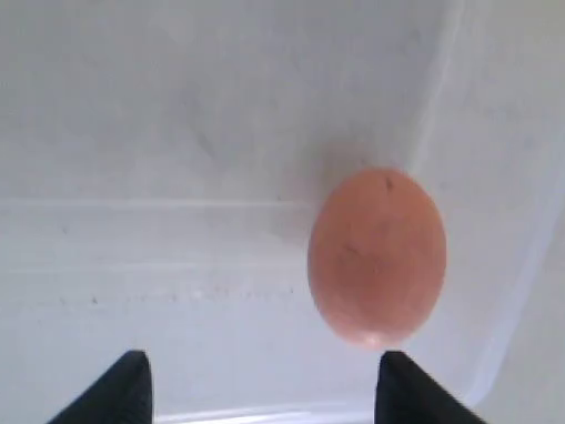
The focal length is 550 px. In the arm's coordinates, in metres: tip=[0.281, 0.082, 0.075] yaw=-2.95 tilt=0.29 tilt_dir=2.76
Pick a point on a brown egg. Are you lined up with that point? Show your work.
Brown egg: pixel (377, 241)
Where the gripper would land: (212, 219)
Gap right in the picture ≈ 0.040 m
Gap up in the picture ≈ 0.013 m (as if seen from straight overhead; perspective puts the point's pixel below the landing spot)
Picture right, in the arm's axes = (cos(yaw), sin(yaw)) = (cos(-2.95), sin(-2.95)) = (-0.982, -0.190)
Picture up, in the arm's axes = (-sin(yaw), cos(yaw)) = (0.190, -0.982)
Move = gap right · picture right + gap up · picture up = 0.040 · (-0.982, -0.190) + 0.013 · (0.190, -0.982) = (-0.037, -0.020) m
Goal = tip + move = (0.281, 0.082) + (-0.037, -0.020) = (0.244, 0.062) m
Distance to move = √((-0.037)² + (-0.020)²) = 0.042 m
Lined up (within 0.02 m)? 0.042 ≥ 0.02, so no
